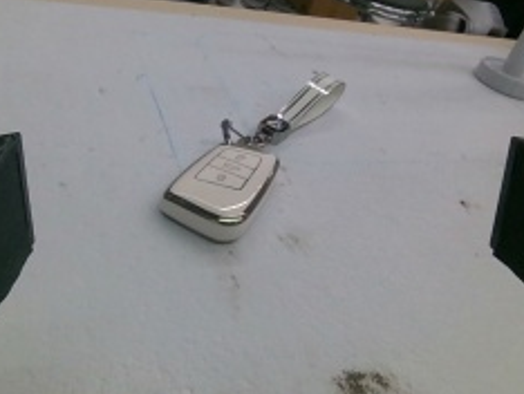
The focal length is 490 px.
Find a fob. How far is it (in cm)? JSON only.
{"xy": [211, 200], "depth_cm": 22.2}
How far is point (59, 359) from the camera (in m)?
0.164
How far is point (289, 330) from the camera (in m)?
0.193
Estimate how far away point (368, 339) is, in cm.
19.8
